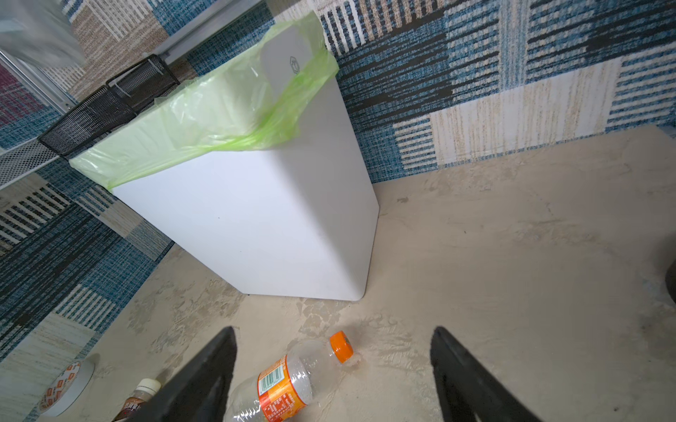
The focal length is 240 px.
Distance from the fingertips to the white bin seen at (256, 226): 8.1 inches.
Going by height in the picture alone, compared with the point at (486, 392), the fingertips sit higher.
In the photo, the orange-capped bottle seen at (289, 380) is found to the left of the gripper.
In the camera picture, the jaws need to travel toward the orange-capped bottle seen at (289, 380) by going down.
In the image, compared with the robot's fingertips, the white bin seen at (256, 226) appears higher.
